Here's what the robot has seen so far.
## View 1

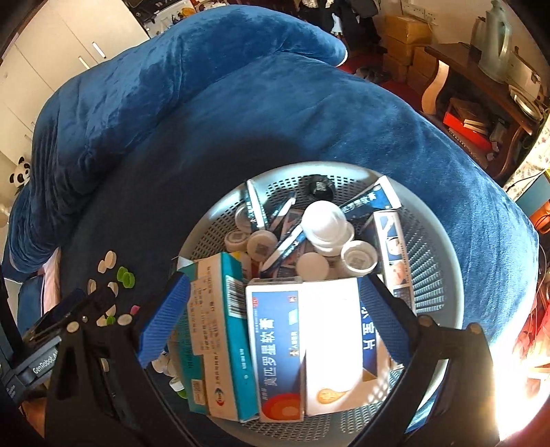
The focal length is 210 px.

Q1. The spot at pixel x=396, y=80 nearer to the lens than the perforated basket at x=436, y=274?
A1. no

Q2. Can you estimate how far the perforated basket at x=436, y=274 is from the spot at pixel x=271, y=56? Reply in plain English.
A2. I get 63.4 centimetres.

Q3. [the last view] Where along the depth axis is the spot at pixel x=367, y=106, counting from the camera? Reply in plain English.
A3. Approximately 28.5 centimetres.

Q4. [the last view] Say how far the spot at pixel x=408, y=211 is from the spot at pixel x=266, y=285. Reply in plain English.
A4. Approximately 12.5 centimetres.

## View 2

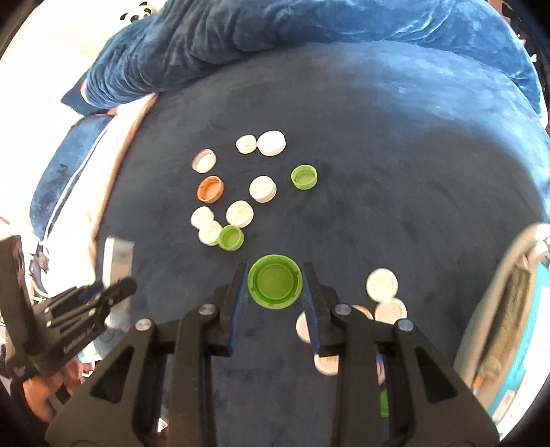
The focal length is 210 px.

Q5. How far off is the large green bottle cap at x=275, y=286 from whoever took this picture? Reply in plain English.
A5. Maybe 11.6 centimetres.

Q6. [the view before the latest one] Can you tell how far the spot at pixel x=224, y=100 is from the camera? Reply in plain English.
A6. The camera is 44.5 centimetres from the spot at pixel x=224, y=100.

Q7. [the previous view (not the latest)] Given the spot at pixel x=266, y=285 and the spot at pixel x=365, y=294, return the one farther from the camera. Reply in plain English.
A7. That's the spot at pixel x=266, y=285.

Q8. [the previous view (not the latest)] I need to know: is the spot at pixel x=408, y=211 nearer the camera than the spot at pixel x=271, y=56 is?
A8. yes

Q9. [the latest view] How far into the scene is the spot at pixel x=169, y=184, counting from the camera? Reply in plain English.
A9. The depth is 33.8 centimetres.

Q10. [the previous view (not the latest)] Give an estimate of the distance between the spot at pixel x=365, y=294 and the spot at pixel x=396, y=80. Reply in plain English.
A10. I'd say 146.2 centimetres.

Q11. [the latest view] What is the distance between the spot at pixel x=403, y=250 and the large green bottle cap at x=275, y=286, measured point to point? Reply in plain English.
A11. It comes to 14.4 centimetres.

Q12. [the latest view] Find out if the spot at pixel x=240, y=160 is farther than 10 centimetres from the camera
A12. yes

